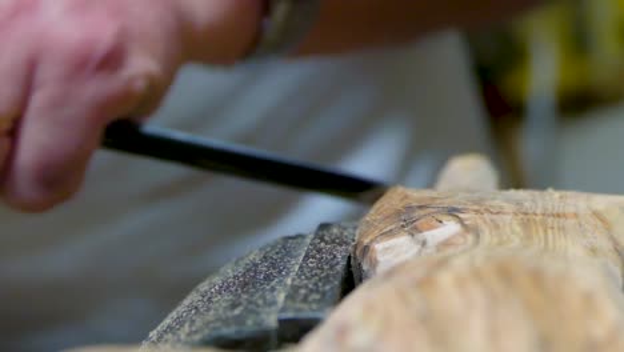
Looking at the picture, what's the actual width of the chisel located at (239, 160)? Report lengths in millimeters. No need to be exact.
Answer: It measures about 14 millimetres.
